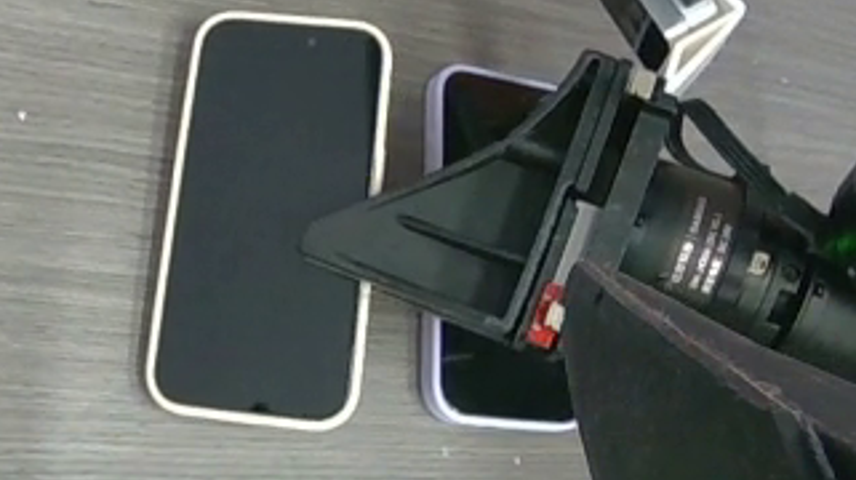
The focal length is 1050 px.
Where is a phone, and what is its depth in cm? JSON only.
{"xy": [284, 126], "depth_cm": 40.7}
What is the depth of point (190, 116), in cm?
39.4
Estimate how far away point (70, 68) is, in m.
0.390
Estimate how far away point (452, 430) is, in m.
0.417
